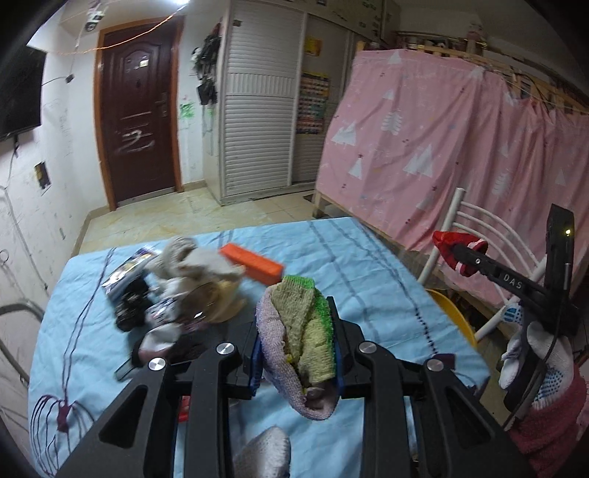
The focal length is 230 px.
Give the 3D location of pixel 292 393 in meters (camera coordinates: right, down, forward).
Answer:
(-0.001, 0.055, 0.075)

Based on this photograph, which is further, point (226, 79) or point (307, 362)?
point (226, 79)

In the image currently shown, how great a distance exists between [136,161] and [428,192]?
259.2cm

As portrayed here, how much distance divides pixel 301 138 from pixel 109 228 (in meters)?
2.12

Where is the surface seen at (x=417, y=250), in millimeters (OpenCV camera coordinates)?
(733, -1, 1228)

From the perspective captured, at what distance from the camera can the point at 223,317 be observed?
219 millimetres

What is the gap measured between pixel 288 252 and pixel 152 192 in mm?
2435

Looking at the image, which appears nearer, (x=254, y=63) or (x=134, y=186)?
(x=254, y=63)

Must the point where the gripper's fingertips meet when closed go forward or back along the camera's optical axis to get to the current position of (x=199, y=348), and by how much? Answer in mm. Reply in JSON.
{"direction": "forward", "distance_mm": 40}

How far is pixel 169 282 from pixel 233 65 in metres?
1.91

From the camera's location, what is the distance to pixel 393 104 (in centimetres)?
116.6

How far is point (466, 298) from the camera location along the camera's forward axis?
3.406 ft

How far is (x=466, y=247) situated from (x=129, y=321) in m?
0.36

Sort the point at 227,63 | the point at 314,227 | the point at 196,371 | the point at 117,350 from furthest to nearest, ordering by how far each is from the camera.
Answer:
the point at 227,63, the point at 314,227, the point at 117,350, the point at 196,371

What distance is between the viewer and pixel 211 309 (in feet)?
0.70

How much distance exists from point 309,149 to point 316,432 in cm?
247.0

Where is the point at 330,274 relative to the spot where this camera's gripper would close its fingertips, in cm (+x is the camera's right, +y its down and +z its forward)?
(4.9, -0.1, 18.7)

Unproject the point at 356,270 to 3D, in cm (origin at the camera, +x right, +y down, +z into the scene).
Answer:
(9.1, 2.9, 32.9)

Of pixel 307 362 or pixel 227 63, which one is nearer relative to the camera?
pixel 307 362

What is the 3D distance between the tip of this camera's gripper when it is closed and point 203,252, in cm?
13.9

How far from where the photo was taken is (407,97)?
1.08 metres

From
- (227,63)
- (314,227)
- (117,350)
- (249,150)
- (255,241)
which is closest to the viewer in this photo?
(117,350)

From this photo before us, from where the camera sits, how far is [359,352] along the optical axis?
74mm

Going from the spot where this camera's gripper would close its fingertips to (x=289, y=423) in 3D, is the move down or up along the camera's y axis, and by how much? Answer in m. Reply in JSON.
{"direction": "down", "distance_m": 0.113}

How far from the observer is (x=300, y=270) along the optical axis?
31.9cm

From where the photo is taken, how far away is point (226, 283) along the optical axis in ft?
0.73

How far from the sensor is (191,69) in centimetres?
152.3
